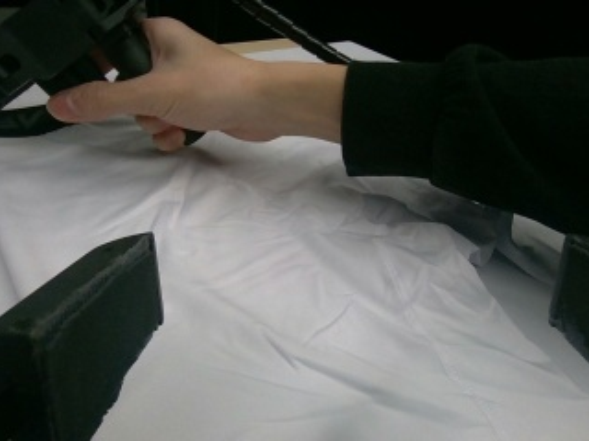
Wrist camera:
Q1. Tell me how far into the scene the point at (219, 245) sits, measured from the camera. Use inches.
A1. Around 9.2 in.

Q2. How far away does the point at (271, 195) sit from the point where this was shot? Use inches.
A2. The point at (271, 195) sits about 11.1 in away.

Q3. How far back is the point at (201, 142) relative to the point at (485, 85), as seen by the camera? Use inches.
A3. Roughly 4.0 in farther from the camera.

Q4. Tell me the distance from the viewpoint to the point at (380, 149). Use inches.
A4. About 9.8 in from the camera.

